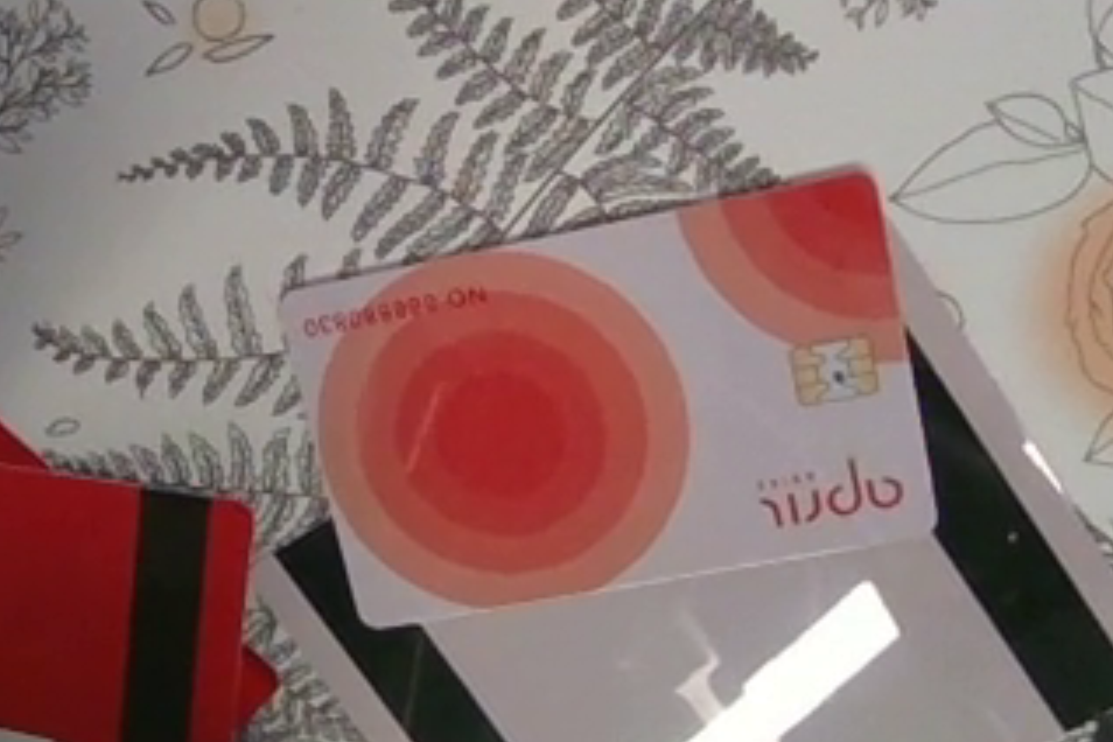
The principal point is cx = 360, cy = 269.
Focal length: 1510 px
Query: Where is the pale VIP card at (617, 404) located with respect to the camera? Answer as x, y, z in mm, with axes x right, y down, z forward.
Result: 37, 19, 217
